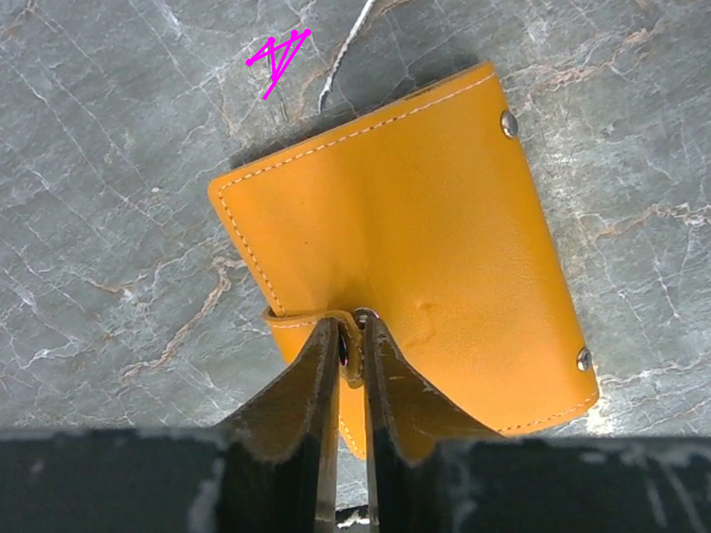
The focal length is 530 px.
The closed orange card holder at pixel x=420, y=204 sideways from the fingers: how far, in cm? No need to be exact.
Right 2 cm
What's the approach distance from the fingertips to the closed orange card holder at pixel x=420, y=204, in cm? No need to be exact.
2 cm
